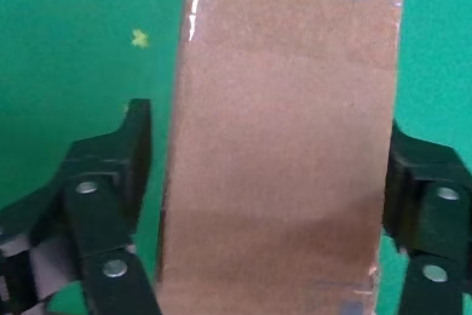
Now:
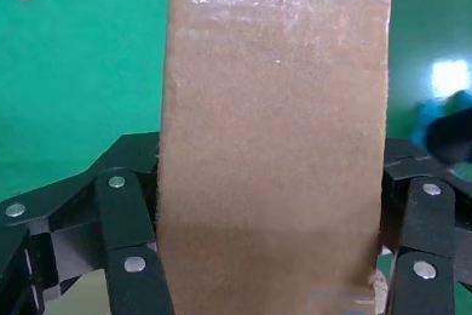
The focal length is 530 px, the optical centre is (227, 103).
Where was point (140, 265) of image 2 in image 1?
on the gripper
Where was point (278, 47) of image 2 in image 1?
moved
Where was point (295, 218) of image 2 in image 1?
moved
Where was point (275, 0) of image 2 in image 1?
moved
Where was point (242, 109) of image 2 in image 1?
moved
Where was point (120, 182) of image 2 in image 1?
on the gripper
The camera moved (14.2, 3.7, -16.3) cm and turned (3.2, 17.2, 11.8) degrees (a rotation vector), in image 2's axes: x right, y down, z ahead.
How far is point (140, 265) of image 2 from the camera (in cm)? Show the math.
Match in image 1: it moves with the camera, so can't triangulate
Estimated depth ≈ 9.0 cm
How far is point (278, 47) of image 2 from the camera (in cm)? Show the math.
Match in image 1: it moved, so can't triangulate
Estimated depth ≈ 11.7 cm
